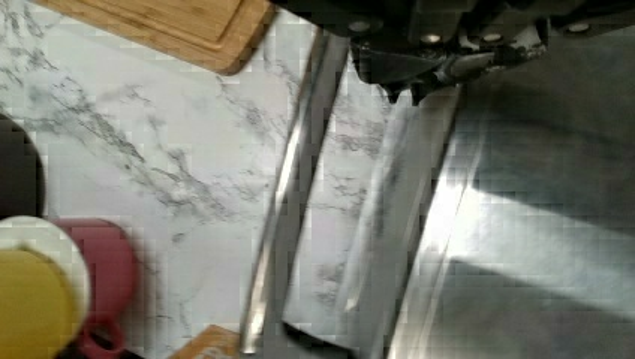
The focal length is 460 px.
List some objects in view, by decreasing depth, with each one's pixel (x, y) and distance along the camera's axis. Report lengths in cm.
- black round pan: [21, 171], 44.7 cm
- wooden cutting board: [220, 36], 40.8 cm
- red mug: [110, 258], 39.7 cm
- yellow cup: [44, 275], 34.1 cm
- metal sink: [527, 247], 17.8 cm

